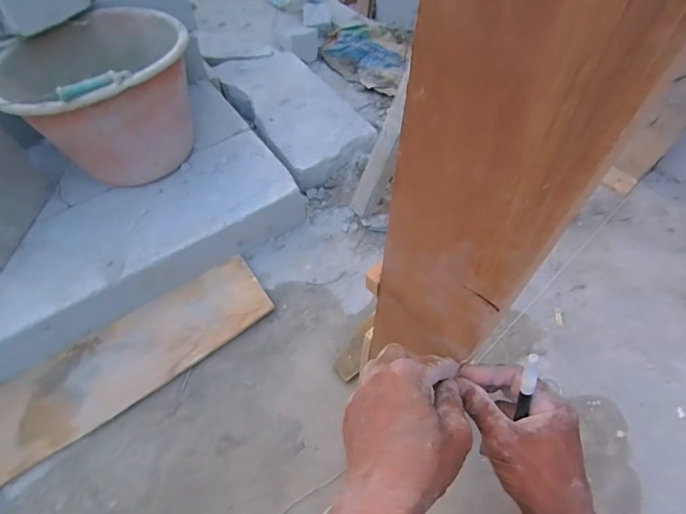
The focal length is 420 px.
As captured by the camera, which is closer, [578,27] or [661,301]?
[578,27]

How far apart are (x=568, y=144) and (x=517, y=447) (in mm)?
235

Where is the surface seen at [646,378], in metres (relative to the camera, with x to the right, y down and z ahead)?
(0.489, 0.195, 0.678)

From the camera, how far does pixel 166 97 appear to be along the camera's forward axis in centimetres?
66.7

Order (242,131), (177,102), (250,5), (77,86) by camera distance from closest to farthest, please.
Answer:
(77,86), (177,102), (242,131), (250,5)

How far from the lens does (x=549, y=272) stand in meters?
0.79

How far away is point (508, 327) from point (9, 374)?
0.81m

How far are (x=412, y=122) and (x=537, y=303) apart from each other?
24.16 inches

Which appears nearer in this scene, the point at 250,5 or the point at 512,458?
the point at 512,458

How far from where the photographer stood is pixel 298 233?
2.710ft

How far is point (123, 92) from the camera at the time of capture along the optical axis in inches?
24.03

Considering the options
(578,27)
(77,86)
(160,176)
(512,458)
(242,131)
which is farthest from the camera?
(242,131)

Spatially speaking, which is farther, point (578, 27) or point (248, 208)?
point (248, 208)

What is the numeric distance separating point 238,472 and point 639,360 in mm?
661

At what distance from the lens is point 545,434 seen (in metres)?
0.32

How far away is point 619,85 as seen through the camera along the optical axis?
0.15 metres

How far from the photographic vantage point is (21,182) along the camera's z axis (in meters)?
0.69

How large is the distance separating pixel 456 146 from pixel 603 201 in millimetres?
801

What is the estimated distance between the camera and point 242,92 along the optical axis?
982mm

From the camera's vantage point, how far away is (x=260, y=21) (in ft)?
4.29

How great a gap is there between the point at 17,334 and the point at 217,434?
330 mm

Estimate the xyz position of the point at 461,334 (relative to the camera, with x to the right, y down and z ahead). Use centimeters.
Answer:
(9.7, 6.3, 34.5)

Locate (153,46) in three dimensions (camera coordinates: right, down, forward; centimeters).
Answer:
(-33.6, -37.4, 74.8)
